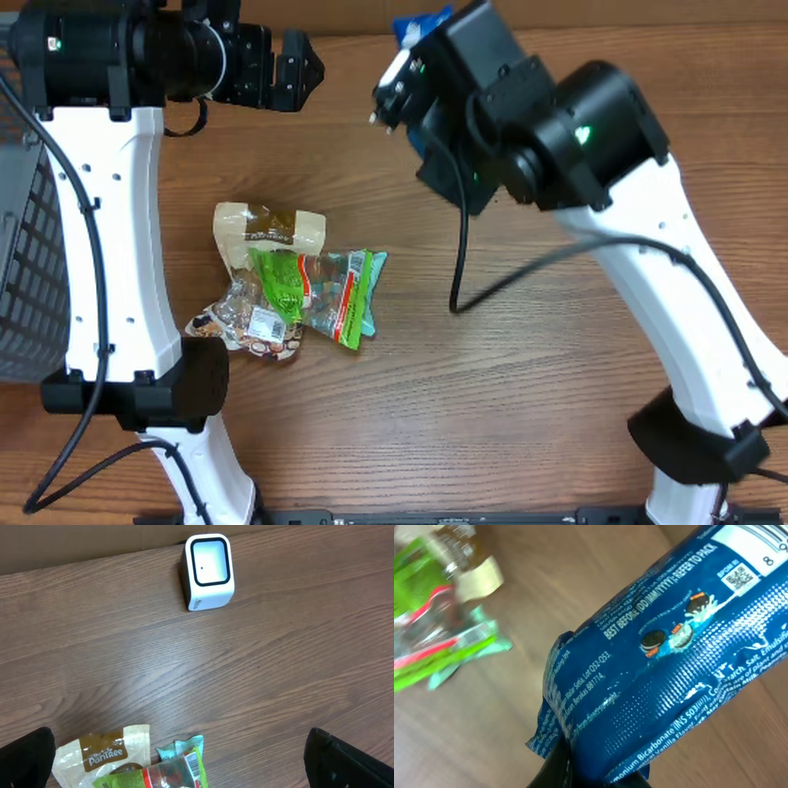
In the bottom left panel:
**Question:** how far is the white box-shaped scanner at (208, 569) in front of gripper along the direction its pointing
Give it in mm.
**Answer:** Approximately 397 millimetres.

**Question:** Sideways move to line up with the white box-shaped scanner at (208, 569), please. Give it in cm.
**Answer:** Around 5.9 centimetres to the right.

